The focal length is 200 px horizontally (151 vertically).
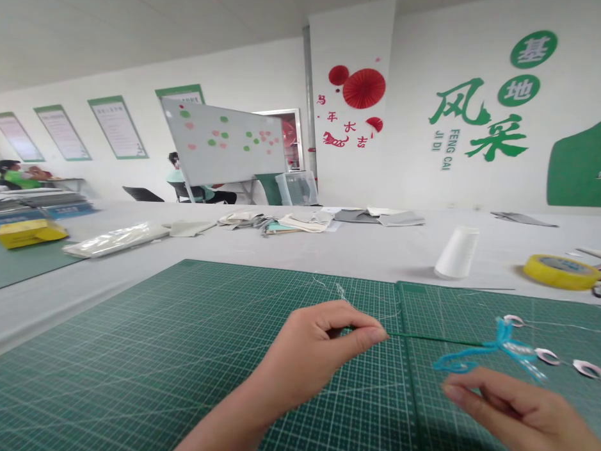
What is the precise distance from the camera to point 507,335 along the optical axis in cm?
12.3

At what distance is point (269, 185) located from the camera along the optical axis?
2.709 m

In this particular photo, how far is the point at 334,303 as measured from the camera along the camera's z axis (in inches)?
8.21

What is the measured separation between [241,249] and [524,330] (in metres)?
0.732

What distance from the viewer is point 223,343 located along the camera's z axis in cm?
34.8

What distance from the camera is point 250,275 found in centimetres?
54.4

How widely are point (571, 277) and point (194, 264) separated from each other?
966 mm

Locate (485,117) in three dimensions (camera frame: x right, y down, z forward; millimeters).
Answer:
(2236, -1723, 2093)

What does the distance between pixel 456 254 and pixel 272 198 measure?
8.303ft

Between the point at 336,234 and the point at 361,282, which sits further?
the point at 336,234

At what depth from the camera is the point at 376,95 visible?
2.062 m

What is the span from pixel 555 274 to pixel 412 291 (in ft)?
1.134

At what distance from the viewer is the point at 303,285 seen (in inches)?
18.52

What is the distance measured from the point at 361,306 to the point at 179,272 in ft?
1.687

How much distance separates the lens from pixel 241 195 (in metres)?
4.566

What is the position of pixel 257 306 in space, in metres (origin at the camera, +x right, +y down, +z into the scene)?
(-0.085, 0.218, 0.424)

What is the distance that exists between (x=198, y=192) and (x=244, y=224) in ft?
9.862

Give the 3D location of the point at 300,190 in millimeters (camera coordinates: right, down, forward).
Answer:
(10, -634, 2765)

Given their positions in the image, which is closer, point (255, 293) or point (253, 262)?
point (255, 293)

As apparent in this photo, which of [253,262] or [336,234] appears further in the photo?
[336,234]

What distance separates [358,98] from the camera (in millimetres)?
2132
